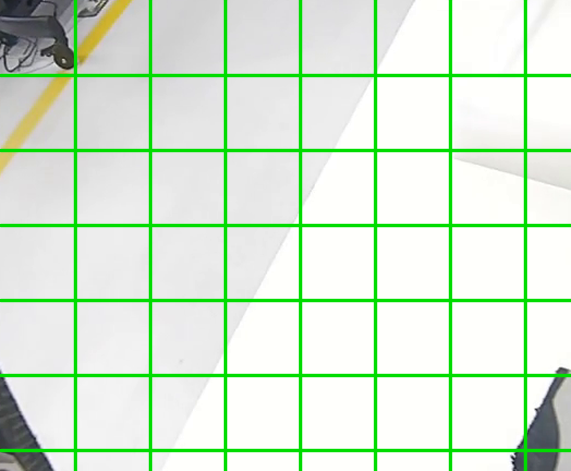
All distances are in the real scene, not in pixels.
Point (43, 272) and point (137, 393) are 503 mm apart.
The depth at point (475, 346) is 271 mm.
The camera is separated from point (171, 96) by 1629 mm.
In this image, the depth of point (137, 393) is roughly 1038 mm.
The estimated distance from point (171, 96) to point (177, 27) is 356 mm.
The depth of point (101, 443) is 989 mm.
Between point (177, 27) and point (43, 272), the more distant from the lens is point (177, 27).
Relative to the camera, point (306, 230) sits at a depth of 350 mm.
